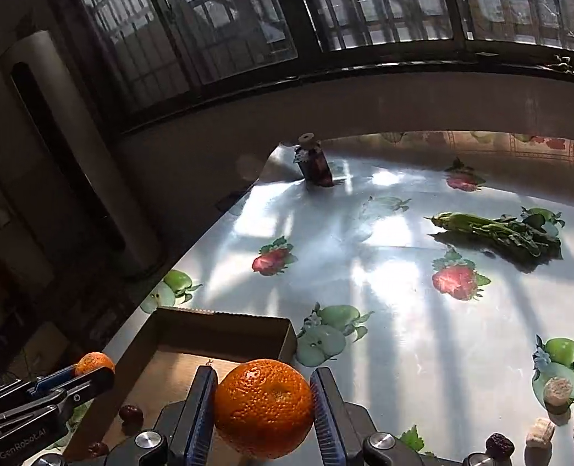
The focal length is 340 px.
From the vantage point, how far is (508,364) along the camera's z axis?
0.256 metres

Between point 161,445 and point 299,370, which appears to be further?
point 299,370

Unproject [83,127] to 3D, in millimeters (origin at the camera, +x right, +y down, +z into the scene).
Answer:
(-1108, -641, 1580)

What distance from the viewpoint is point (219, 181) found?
5.624ft

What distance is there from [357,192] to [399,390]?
0.387m

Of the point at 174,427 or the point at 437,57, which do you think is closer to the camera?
the point at 174,427

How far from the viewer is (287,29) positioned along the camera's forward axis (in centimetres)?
125.8

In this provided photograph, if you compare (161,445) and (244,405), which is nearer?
(161,445)

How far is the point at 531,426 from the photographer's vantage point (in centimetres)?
19.9

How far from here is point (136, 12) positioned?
54.63 inches

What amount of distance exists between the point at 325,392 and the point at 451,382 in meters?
0.237

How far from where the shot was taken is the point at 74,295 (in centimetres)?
131.2

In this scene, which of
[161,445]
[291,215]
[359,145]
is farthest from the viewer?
[359,145]

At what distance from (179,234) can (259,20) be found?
4.626ft

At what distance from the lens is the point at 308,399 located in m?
0.101

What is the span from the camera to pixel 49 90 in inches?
53.31

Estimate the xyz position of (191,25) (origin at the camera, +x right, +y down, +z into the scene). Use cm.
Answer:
(-43.6, -104.5, 139.1)

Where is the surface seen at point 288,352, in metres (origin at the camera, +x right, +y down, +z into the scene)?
(0.003, 0.122, 0.330)

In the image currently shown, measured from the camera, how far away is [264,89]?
4.304 ft

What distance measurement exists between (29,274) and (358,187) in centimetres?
185.8

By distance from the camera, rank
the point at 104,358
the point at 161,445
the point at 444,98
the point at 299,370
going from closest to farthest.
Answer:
the point at 161,445 < the point at 104,358 < the point at 299,370 < the point at 444,98

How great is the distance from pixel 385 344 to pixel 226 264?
0.288 metres

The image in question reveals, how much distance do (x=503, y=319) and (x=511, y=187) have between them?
29.7 centimetres
